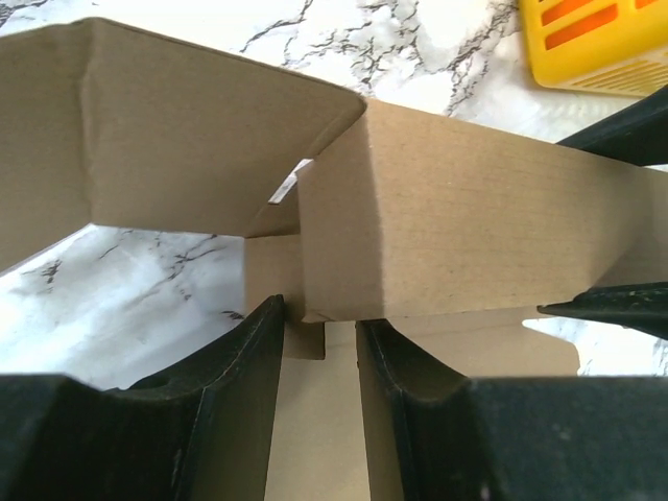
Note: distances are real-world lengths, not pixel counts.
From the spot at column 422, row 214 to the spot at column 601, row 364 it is 11.0 in.
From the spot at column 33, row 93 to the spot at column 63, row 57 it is 0.4 in.
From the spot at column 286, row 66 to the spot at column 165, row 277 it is 4.1 in.
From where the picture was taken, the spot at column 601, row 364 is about 11.6 in away.
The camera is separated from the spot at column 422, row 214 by 3.7 in.
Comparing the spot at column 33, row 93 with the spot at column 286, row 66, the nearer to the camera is the spot at column 33, row 93.
